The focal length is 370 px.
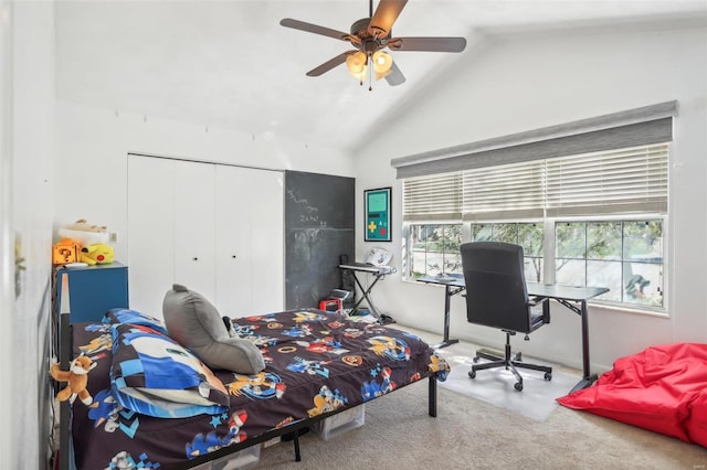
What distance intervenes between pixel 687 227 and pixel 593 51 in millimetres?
1674

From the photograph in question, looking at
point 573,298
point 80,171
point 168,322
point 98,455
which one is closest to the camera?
point 98,455

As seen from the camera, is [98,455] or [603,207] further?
[603,207]

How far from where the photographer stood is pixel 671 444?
2.17 meters

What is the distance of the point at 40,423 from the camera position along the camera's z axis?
1307mm

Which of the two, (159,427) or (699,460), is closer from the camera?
(159,427)

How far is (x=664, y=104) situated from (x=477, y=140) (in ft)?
5.29

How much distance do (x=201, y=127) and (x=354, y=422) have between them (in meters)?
3.49

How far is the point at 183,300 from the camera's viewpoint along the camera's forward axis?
1890mm

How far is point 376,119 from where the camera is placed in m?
4.91

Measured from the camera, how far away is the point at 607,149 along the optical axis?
10.5 ft

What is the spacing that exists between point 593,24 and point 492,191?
1669mm

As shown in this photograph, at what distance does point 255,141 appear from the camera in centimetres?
466

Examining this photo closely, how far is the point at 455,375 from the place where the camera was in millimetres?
3219

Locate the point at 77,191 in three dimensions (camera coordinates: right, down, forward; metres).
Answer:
(-2.54, -0.40, 3.46)

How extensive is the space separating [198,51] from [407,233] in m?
3.19

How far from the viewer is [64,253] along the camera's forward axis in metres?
2.96

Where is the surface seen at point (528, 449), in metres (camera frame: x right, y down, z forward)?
(1.00, 1.23, 2.14)

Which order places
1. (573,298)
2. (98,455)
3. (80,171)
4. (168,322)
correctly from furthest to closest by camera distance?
(80,171)
(573,298)
(168,322)
(98,455)

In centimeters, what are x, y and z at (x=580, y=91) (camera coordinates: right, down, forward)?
(204, -129, 336)

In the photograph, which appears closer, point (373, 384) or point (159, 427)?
point (159, 427)

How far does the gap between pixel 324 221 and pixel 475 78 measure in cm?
262

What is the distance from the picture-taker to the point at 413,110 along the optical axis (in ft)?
15.7
